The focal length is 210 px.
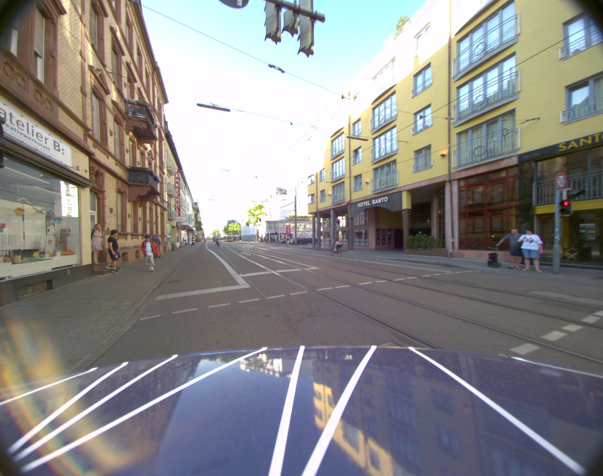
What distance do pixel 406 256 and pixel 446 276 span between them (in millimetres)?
7293

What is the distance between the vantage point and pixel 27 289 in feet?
16.7

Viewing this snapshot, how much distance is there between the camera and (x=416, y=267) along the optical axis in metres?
11.2

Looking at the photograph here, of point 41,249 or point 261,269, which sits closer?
point 41,249

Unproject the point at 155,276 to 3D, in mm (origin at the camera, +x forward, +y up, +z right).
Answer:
(9334, -1582, -6472)

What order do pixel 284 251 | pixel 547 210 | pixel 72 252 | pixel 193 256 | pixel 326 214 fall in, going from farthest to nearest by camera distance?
pixel 326 214 → pixel 284 251 → pixel 193 256 → pixel 547 210 → pixel 72 252

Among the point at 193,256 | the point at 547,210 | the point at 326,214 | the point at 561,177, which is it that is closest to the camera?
the point at 561,177

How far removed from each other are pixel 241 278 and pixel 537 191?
14029mm

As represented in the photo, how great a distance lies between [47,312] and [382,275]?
9879 mm

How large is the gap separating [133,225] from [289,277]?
1165cm

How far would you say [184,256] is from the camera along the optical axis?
64.5ft

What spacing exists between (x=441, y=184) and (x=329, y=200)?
43.0 feet

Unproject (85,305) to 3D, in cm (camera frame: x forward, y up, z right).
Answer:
(516, -158, -531)

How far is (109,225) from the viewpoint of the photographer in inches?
389

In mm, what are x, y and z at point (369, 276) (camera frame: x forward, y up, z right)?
(8694, -1485, 2759)

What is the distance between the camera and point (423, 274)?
908 centimetres

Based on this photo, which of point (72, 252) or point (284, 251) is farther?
point (284, 251)

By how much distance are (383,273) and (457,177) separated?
27.5ft

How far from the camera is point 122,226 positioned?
37.9 ft

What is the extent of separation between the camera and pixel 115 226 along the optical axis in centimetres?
1047

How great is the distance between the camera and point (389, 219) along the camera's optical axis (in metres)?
24.0

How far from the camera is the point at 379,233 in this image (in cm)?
2336

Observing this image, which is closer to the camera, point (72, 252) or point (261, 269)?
point (72, 252)
